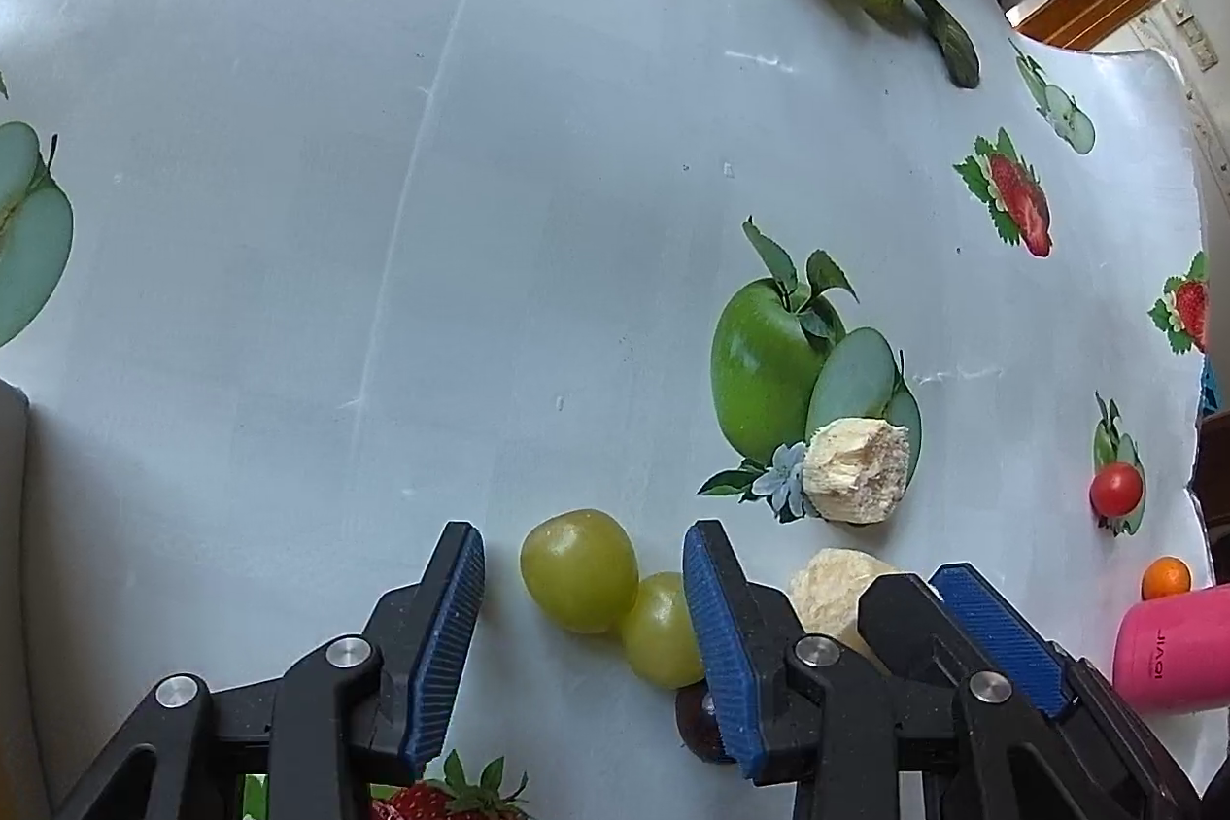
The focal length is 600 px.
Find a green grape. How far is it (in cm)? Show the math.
Pixel: (575, 560)
Opposite edges: (529, 590), (635, 555)
Size in pixels = sqrt((635 - 529)**2 + (590 - 555)**2) = 112 px
Real size ~ 2.3 cm
Distance from the camera = focal length * real size / size in pixels = 600 * 2.3 / 112 = 12.3 cm
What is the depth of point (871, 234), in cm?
18.0
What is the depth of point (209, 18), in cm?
10.8
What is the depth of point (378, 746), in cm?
6.3
